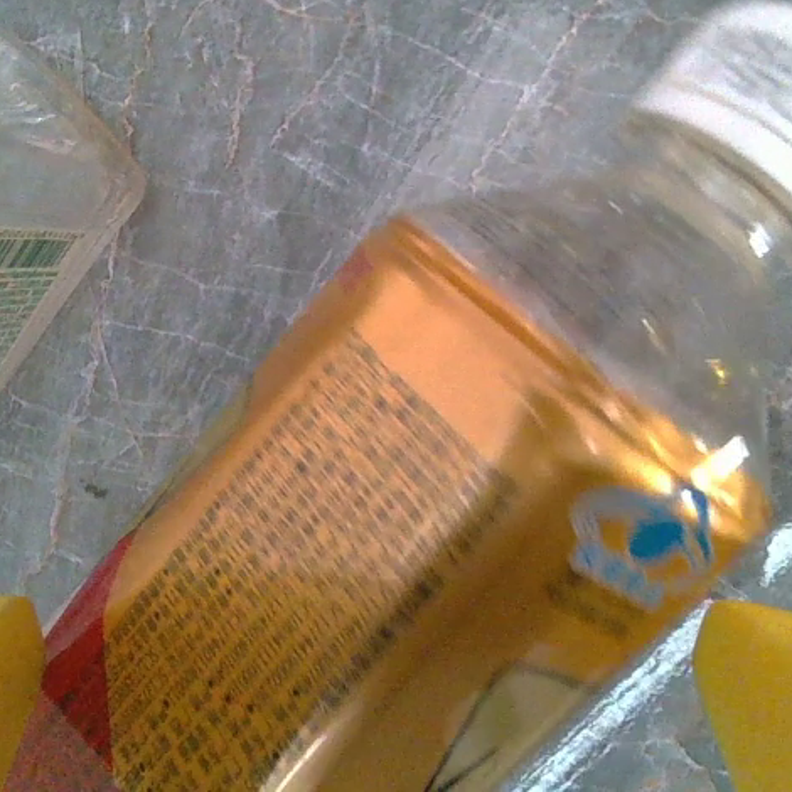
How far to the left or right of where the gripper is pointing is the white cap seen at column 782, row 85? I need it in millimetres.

right 67

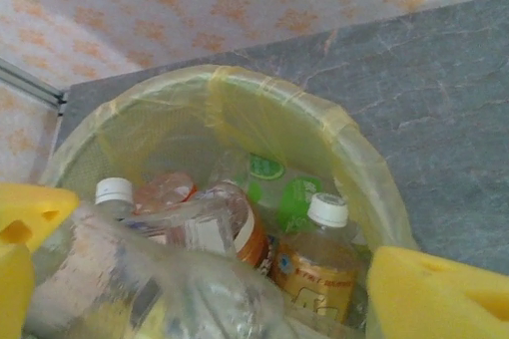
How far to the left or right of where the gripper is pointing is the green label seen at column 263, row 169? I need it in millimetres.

right 57

